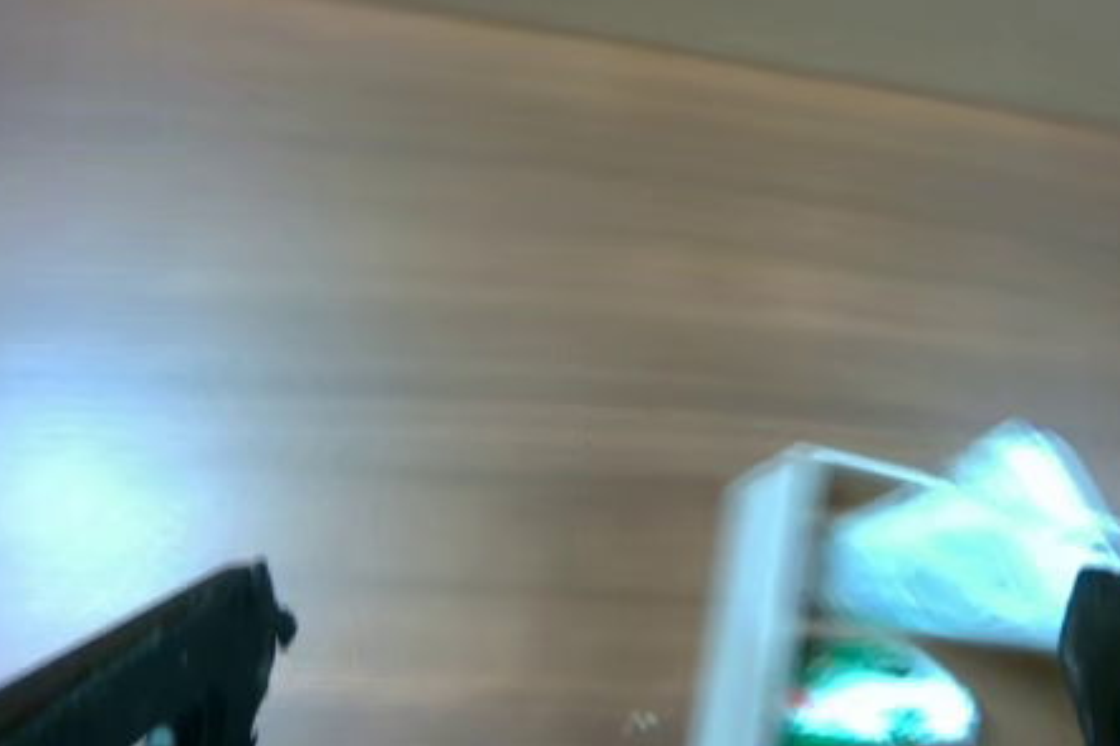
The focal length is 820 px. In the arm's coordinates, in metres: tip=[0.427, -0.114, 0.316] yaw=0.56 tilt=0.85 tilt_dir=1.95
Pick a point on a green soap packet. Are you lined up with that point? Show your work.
Green soap packet: pixel (883, 701)
Where the gripper would land if lowered vertically: (536, 633)
Gap right in the picture ≈ 0.151 m
Gap up in the picture ≈ -0.028 m
Picture right, in the arm's axes = (cos(yaw), sin(yaw)) = (cos(0.56), sin(0.56)) = (0.847, 0.531)
Picture up, in the arm's axes = (-sin(yaw), cos(yaw)) = (-0.531, 0.847)
Move = gap right × picture right + gap up × picture up = 0.151 × (0.847, 0.531) + (-0.028) × (-0.531, 0.847) = (0.143, 0.056) m
Goal = tip + move = (0.427, -0.114) + (0.143, 0.056) = (0.570, -0.058) m
Distance to move = √(0.143² + 0.056²) = 0.154 m
Lined up (within 0.02 m)? 0.154 ≥ 0.02, so no
